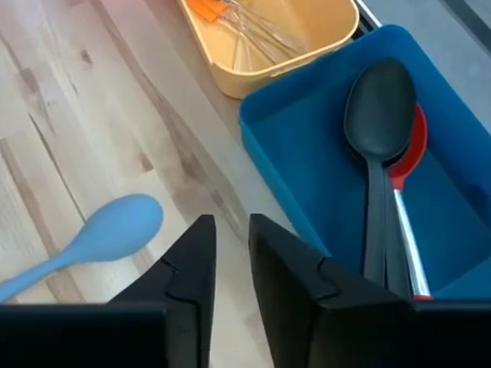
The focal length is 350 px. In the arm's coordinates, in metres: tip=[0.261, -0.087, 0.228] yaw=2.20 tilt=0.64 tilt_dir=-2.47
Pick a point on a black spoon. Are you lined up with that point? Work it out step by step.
Black spoon: at (383, 111)
Where the gripper would land if lowered vertically: (224, 260)
Error right in the picture ≈ 0.154 m
Error up in the picture ≈ 0.137 m
Picture right, in the arm's axes = (cos(yaw), sin(yaw)) = (cos(2.20), sin(2.20)) = (-0.589, 0.808)
Picture up, in the arm's axes = (-sin(yaw), cos(yaw)) = (-0.808, -0.589)
Move = error right × picture right + error up × picture up = 0.154 × (-0.589, 0.808) + 0.137 × (-0.808, -0.589) = (-0.201, 0.044) m
Target = tip + move = (0.261, -0.087) + (-0.201, 0.044) = (0.060, -0.043) m
Length of the move = √((-0.201)² + 0.044²) = 0.206 m
Lined up (within 0.02 m)? 0.206 ≥ 0.02, so no
